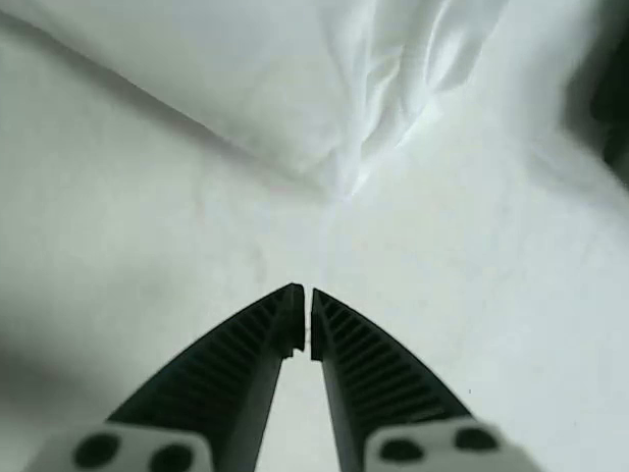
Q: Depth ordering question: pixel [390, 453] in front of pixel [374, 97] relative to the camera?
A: yes
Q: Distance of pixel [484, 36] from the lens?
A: The camera is 0.172 meters from pixel [484, 36].
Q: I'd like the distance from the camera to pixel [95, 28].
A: Somewhere near 0.164 meters.
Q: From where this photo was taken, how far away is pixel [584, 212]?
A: 0.189 meters, roughly.
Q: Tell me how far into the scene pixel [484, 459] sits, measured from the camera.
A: Roughly 0.070 meters.
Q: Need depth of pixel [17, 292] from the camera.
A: The camera is 0.183 meters from pixel [17, 292].
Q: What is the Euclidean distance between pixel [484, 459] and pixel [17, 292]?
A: About 0.181 meters.
